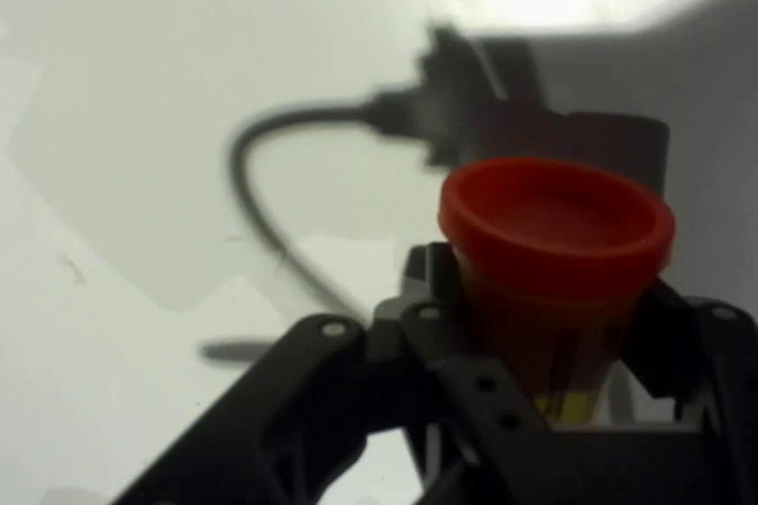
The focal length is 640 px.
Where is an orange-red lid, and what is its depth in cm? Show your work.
Location: (559, 228)
Opposite edges: (438, 215), (670, 245)
Apparent size = sqrt((670 - 438)^2 + (245 - 215)^2) = 234 px
Actual size: about 4.8 cm
Depth = focal length * actual size / apparent size = 640 * 4.8 / 234 = 13.1 cm
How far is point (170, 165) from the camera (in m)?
0.212
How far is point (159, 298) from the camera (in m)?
0.227
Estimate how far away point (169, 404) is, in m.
0.240
